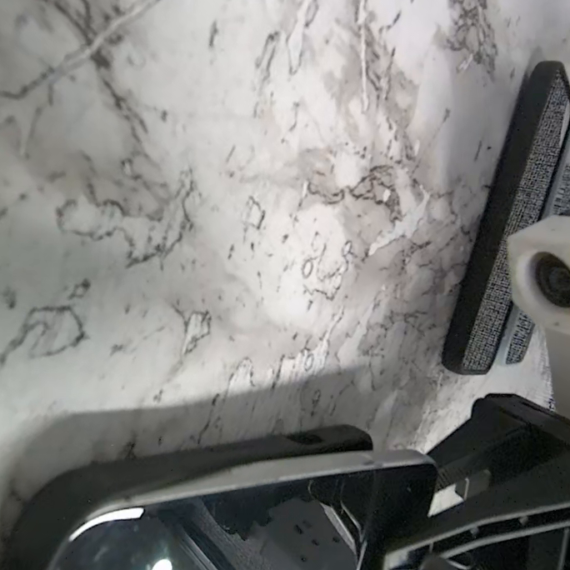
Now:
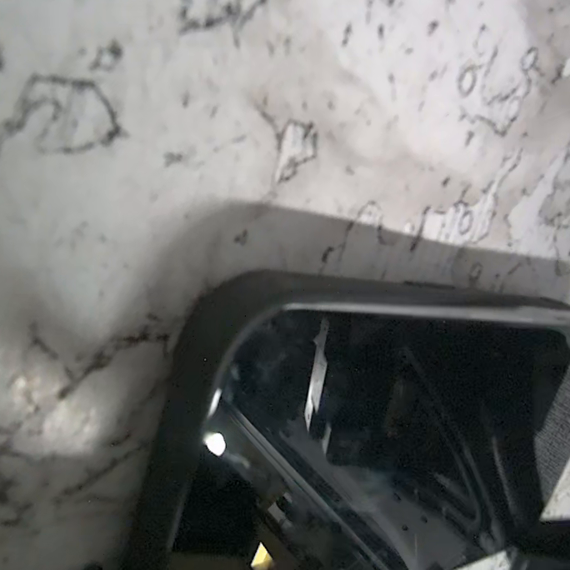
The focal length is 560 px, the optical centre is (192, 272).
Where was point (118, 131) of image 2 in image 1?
[83, 335]
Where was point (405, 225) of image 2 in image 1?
[268, 370]
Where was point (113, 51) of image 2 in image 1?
[84, 285]
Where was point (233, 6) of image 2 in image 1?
[161, 245]
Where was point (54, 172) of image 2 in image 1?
[38, 370]
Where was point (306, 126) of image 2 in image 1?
[203, 313]
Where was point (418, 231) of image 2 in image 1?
[277, 373]
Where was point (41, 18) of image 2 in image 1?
[41, 271]
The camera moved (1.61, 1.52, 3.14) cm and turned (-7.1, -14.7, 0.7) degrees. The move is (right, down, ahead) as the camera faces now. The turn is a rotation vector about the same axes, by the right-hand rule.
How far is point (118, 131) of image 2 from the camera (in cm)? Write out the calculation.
Same point in image 1: (83, 335)
Lens distortion: small, but non-square pixels can throw off triangulation
Depth by eye ~ 7.2 cm
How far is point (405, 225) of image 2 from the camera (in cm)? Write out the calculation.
Same point in image 1: (268, 370)
Lens distortion: small, but non-square pixels can throw off triangulation
Depth by eye ~ 11.4 cm
